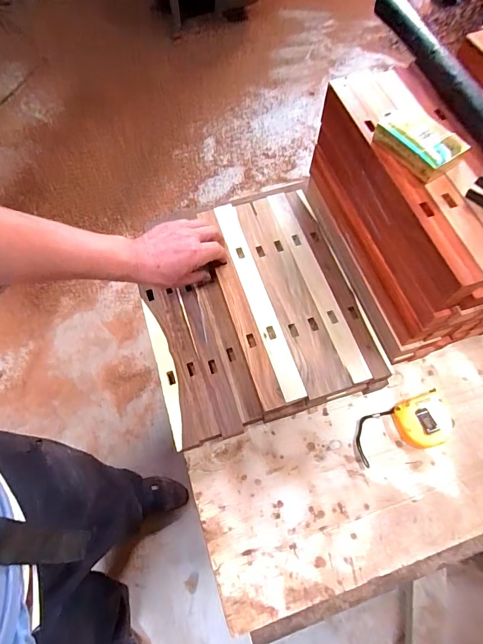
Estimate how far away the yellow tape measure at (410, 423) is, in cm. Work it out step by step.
Edges: (355, 448), (449, 412)
Real size ≈ 13.5 cm
Size in the image = √((449 − 355)² + (448 − 412)²) = 101 px
Focal length ≈ 370 px
Distance = focal length × real size / size in the image = 370 × 13.5 / 101 = 49.5 cm
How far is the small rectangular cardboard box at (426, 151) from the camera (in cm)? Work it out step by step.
Edges: (386, 114), (450, 168)
Real size ≈ 9.7 cm
Size in the image = √((450 − 386)² + (168 − 114)²) = 84 px
Distance = focal length × real size / size in the image = 370 × 9.7 / 84 = 42.7 cm
